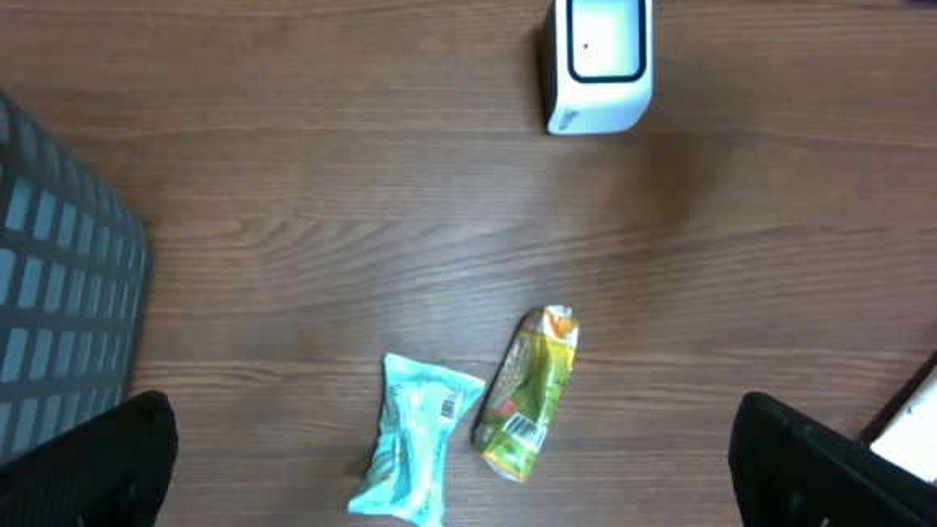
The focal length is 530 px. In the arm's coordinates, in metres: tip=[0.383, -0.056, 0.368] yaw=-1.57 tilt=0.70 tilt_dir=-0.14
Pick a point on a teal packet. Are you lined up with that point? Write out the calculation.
Teal packet: pixel (432, 394)
Where the gripper would land if lowered vertically: (394, 377)
Error right in the image ≈ 0.032 m
Error up in the image ≈ -0.012 m
Image right, in the arm's axes = (cos(yaw), sin(yaw)) = (cos(-1.57), sin(-1.57)) = (0.001, -1.000)
Image up, in the arm's axes = (-sin(yaw), cos(yaw)) = (1.000, 0.001)
Move = error right · image right + error up · image up = 0.032 · (0.001, -1.000) + (-0.012) · (1.000, 0.001) = (-0.012, -0.032) m
Goal = tip + move = (0.383, -0.056) + (-0.012, -0.032) = (0.371, -0.088) m
Length of the move = √((-0.012)² + (-0.032)²) = 0.034 m
Lined up (within 0.02 m)? 0.034 ≥ 0.02, so no
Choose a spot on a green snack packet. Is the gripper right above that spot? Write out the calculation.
Green snack packet: pixel (512, 428)
Where the gripper would land if lowered vertically: (394, 377)
Error right in the image ≈ 0.091 m
Error up in the image ≈ -0.036 m
Image right, in the arm's axes = (cos(yaw), sin(yaw)) = (cos(-1.57), sin(-1.57)) = (0.001, -1.000)
Image up, in the arm's axes = (-sin(yaw), cos(yaw)) = (1.000, 0.001)
Move = error right · image right + error up · image up = 0.091 · (0.001, -1.000) + (-0.036) · (1.000, 0.001) = (-0.036, -0.091) m
Goal = tip + move = (0.383, -0.056) + (-0.036, -0.091) = (0.347, -0.147) m
Length of the move = √((-0.036)² + (-0.091)²) = 0.098 m
Lined up (within 0.02 m)? 0.098 ≥ 0.02, so no
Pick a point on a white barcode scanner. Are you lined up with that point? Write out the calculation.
White barcode scanner: pixel (595, 53)
Where the gripper would land if lowered vertically: (394, 377)
Error right in the image ≈ 0.168 m
Error up in the image ≈ 0.278 m
Image right, in the arm's axes = (cos(yaw), sin(yaw)) = (cos(-1.57), sin(-1.57)) = (0.001, -1.000)
Image up, in the arm's axes = (-sin(yaw), cos(yaw)) = (1.000, 0.001)
Move = error right · image right + error up · image up = 0.168 · (0.001, -1.000) + 0.278 · (1.000, 0.001) = (0.278, -0.168) m
Goal = tip + move = (0.383, -0.056) + (0.278, -0.168) = (0.661, -0.224) m
Length of the move = √(0.278² + (-0.168)²) = 0.325 m
Lined up (within 0.02 m)? 0.325 ≥ 0.02, so no
